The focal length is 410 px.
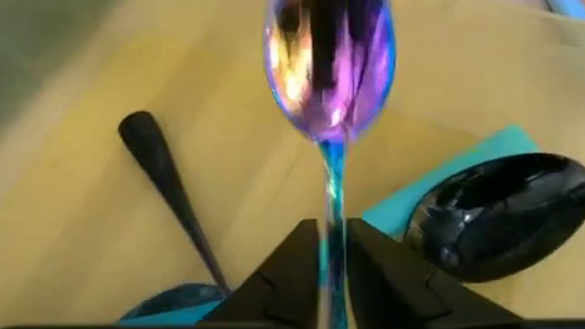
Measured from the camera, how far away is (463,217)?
0.133 m

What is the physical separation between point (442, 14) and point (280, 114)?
0.346 feet

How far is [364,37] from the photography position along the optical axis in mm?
92

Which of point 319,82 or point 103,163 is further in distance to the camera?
point 103,163

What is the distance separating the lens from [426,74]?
0.206 meters

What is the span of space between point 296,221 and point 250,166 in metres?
0.036

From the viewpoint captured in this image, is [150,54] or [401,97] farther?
[150,54]

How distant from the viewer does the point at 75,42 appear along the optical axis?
0.767 ft

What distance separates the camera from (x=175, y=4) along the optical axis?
0.249 m

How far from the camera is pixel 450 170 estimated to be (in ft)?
0.558

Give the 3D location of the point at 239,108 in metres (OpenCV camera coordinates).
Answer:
(-0.027, -0.029, 0.211)

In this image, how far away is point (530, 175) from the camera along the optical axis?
0.422ft

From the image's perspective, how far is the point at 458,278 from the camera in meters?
0.138

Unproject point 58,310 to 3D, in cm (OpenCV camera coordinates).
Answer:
(-10.2, 6.4, 17.7)

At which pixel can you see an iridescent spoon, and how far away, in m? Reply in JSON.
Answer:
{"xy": [328, 42], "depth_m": 0.091}

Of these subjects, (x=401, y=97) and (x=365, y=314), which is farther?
(x=401, y=97)

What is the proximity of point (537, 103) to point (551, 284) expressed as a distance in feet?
0.278

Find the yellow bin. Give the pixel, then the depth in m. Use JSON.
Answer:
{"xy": [14, 187], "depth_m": 0.206}

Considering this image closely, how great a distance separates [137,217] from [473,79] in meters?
0.176
